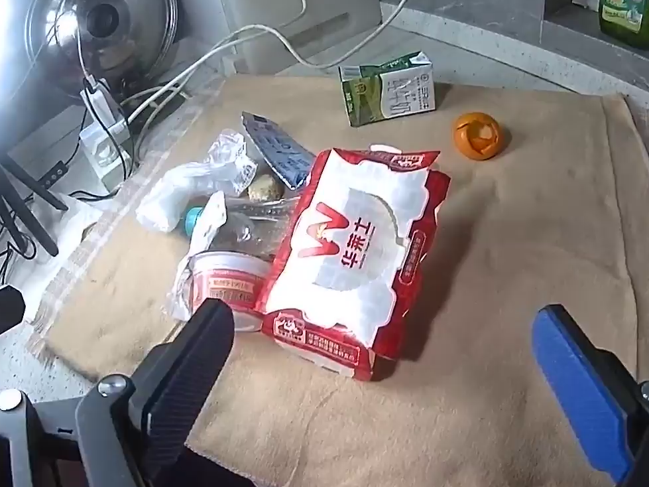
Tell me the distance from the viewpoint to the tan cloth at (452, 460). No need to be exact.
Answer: ~22 centimeters
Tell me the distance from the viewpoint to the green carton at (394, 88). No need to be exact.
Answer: ~46 centimeters
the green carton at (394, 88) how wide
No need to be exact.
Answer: ~7 centimeters
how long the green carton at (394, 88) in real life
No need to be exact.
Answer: ~11 centimeters
